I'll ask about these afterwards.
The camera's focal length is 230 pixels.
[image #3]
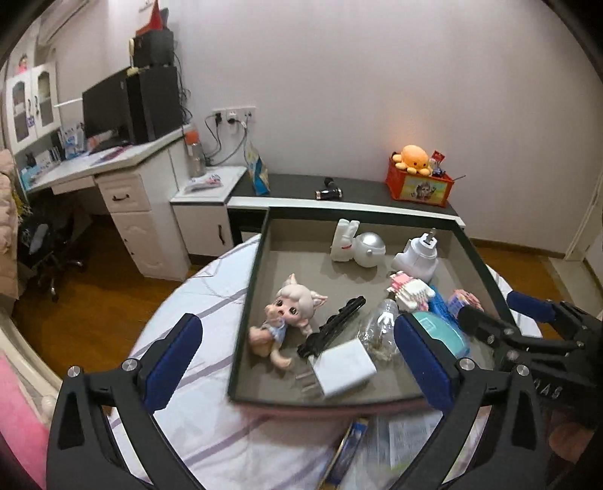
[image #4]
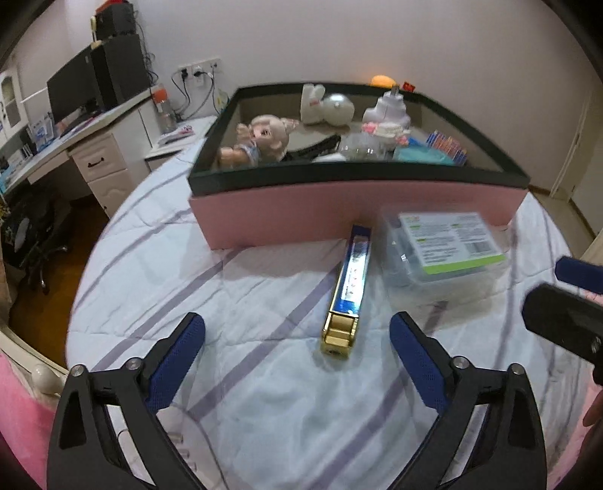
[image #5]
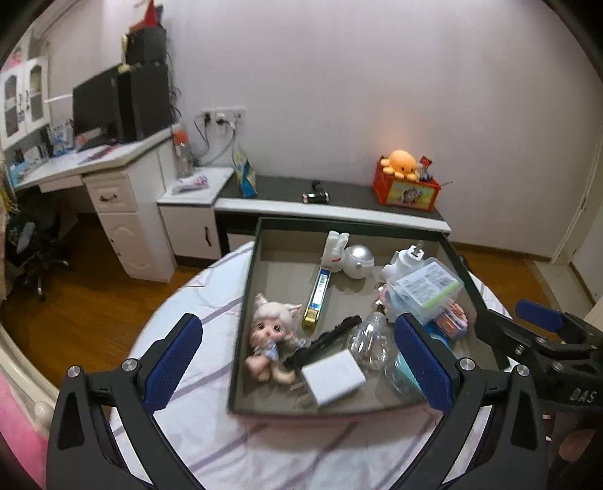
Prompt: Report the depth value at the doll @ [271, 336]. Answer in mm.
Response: 196 mm.

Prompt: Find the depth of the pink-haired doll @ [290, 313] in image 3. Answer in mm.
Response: 199 mm.

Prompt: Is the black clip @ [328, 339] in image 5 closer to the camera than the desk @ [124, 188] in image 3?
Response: Yes.

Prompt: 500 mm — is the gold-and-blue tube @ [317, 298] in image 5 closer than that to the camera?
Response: Yes.

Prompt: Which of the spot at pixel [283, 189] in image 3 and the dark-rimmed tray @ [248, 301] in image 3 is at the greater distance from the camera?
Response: The spot at pixel [283, 189] in image 3.

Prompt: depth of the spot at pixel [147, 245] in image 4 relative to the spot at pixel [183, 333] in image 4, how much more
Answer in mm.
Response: 65 mm.

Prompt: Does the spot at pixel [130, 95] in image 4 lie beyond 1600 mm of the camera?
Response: No.

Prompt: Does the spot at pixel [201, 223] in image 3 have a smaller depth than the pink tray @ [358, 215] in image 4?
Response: No.

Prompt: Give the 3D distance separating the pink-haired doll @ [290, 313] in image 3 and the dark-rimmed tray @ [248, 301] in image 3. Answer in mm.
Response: 38 mm.

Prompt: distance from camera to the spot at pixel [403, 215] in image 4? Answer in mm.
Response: 127 mm.

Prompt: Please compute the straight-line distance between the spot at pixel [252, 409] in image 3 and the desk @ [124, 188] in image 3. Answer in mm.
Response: 1014 mm.

